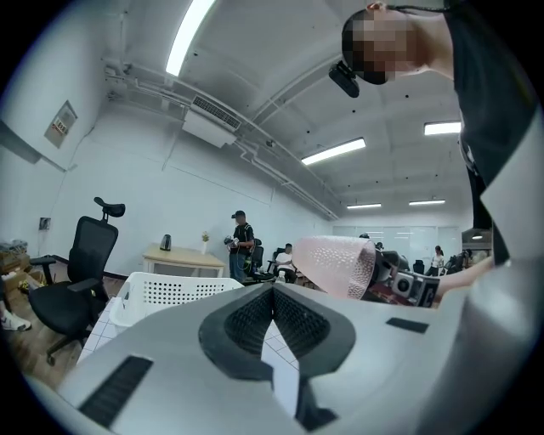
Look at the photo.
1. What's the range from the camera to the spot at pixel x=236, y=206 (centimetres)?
About 286.0 cm from the camera.
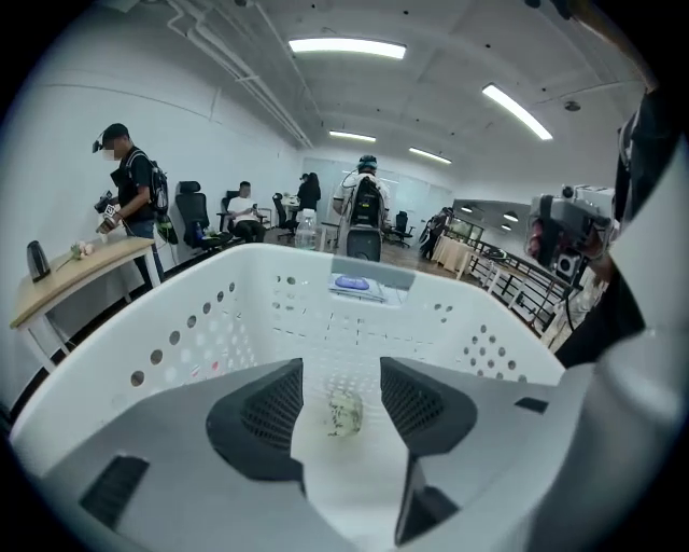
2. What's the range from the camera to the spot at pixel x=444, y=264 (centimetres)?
About 406.4 cm from the camera.
